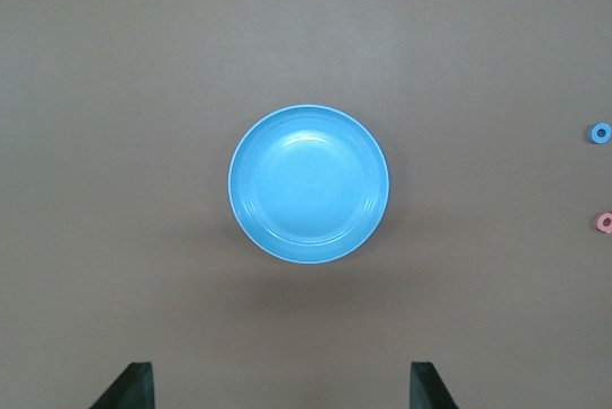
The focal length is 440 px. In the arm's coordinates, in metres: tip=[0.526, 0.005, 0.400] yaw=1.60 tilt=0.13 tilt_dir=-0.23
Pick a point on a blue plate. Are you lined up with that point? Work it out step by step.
Blue plate: pixel (308, 184)
Spot straight below the gripper: (312, 188)
Gap right in the picture ≈ -0.004 m
Gap up in the picture ≈ 0.005 m
Picture right, in the arm's axes = (cos(yaw), sin(yaw)) = (cos(1.60), sin(1.60)) = (-0.029, 1.000)
Picture up, in the arm's axes = (-sin(yaw), cos(yaw)) = (-1.000, -0.029)
Move = gap right × picture right + gap up × picture up = -0.004 × (-0.029, 1.000) + 0.005 × (-1.000, -0.029) = (-0.005, -0.004) m
Goal = tip + move = (0.526, 0.005) + (-0.005, -0.004) = (0.521, 0.001) m
Length of the move = √((-0.005)² + (-0.004)²) = 0.006 m
Lined up (within 0.02 m)? 0.006 < 0.02, so yes
